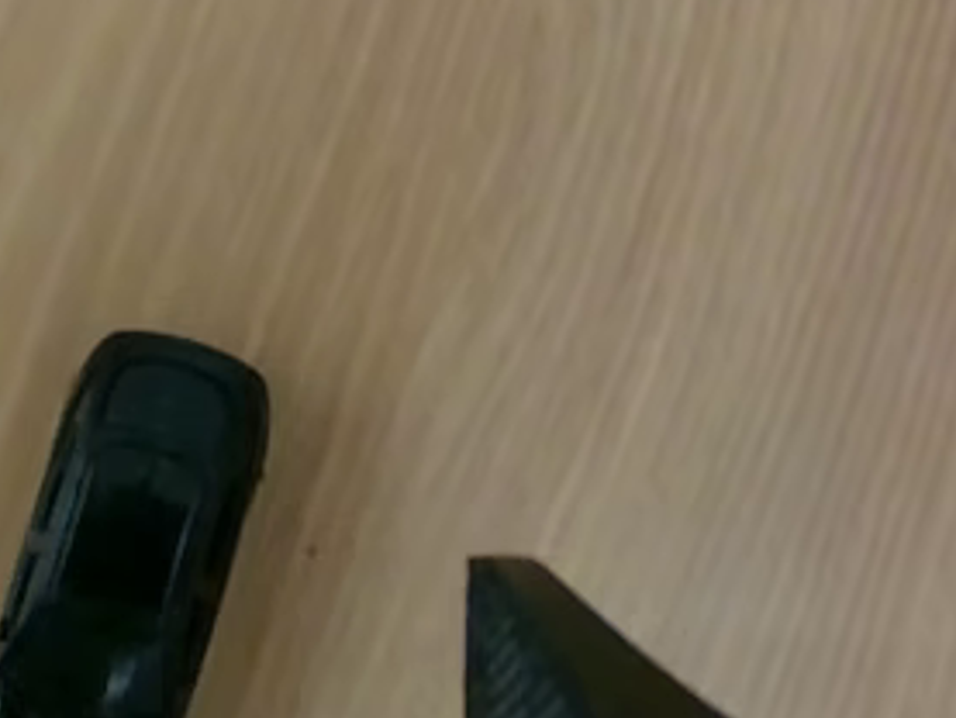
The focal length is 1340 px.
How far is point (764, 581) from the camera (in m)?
0.202
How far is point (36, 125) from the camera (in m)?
0.202
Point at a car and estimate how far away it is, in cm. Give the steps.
Position in the image: (119, 585)
Opposite edges: (17, 556), (215, 617)
Span in the image = sqrt((215 - 17)**2 + (617 - 556)**2) = 207 px
True span ~ 2.8 cm
Distance = focal length * true span / span in the image = 1340 * 2.8 / 207 = 18.1 cm
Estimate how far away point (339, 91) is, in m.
0.206
